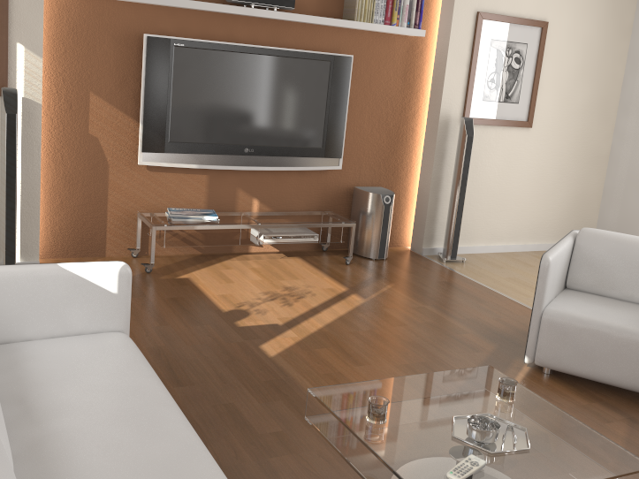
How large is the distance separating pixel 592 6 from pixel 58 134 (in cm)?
451

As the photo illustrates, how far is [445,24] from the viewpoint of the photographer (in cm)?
613

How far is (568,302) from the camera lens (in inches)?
167

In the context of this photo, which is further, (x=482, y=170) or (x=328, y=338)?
(x=482, y=170)

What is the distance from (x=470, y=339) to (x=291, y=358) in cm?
117

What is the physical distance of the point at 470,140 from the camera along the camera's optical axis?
20.2ft

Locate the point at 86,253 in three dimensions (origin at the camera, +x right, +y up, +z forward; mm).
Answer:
(-1622, -95, 5499)

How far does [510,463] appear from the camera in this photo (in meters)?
2.62

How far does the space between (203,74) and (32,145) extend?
125 centimetres

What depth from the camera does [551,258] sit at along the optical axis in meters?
4.06

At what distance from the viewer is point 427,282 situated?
572 centimetres

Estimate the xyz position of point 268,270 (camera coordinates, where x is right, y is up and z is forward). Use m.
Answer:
(-0.37, -0.22, 5.62)

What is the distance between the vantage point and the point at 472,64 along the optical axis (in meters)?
6.22

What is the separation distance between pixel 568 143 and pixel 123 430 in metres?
5.50

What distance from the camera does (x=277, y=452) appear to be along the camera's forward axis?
314cm

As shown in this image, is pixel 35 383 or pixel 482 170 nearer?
pixel 35 383

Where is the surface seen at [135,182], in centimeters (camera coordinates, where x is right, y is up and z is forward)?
(-129, 40, 553)

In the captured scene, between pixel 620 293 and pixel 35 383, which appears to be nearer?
pixel 35 383

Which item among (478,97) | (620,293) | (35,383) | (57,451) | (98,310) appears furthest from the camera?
(478,97)

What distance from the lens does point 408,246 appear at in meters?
6.73

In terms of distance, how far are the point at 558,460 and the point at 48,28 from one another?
4048 millimetres

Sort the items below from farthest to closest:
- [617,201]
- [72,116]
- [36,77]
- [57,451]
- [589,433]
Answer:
1. [617,201]
2. [72,116]
3. [36,77]
4. [589,433]
5. [57,451]

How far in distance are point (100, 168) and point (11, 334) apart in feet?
8.25
